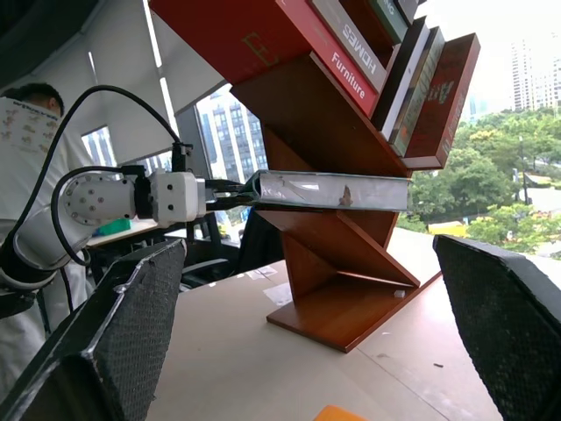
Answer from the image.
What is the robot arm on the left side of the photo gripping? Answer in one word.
book
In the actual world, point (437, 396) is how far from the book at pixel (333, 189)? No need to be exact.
21cm
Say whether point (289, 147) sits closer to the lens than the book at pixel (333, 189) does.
Nope
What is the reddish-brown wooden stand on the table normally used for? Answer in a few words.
holding books
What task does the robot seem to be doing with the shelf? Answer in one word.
shelving
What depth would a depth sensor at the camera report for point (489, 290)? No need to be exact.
7cm
